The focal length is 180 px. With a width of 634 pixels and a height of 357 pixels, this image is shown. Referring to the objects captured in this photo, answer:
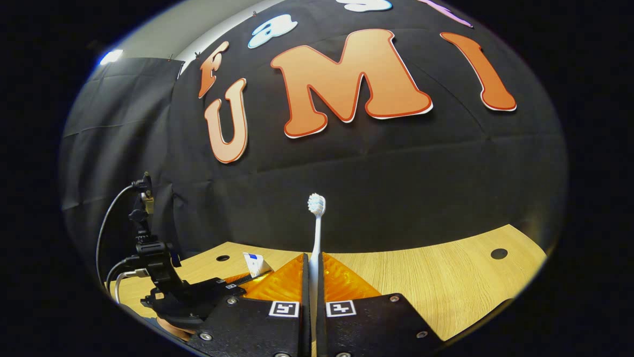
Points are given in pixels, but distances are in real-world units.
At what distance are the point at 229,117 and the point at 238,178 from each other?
9.96 inches

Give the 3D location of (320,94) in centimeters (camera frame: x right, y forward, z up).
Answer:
(1.1, 36.9, 22.8)

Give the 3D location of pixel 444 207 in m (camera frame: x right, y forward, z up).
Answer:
(0.299, 0.317, -0.077)

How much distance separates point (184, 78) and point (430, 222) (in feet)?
4.53

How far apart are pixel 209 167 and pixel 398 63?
0.77 meters

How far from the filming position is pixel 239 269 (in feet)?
1.37

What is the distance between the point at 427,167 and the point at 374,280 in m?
0.30

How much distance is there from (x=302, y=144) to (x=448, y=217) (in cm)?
42.3

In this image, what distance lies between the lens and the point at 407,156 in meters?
0.33

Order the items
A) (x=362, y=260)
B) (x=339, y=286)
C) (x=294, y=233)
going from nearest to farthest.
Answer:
(x=339, y=286)
(x=362, y=260)
(x=294, y=233)

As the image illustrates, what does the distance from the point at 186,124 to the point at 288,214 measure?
28.63 inches

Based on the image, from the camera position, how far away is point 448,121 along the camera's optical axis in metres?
0.27

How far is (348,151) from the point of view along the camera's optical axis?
1.261 ft

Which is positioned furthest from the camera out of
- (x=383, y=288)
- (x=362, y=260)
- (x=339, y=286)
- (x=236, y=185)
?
(x=236, y=185)

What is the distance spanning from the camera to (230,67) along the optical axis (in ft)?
1.60

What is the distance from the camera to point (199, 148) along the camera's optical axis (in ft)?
2.08

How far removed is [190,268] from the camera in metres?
0.40

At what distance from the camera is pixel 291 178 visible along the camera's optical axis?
1.530ft

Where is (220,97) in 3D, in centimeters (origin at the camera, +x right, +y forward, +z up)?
(-37.6, 53.3, 36.5)

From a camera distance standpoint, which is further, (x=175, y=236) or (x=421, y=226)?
(x=175, y=236)

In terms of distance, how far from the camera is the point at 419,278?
0.821ft

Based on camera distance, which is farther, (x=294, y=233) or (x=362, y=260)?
(x=294, y=233)

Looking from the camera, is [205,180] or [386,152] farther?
[205,180]
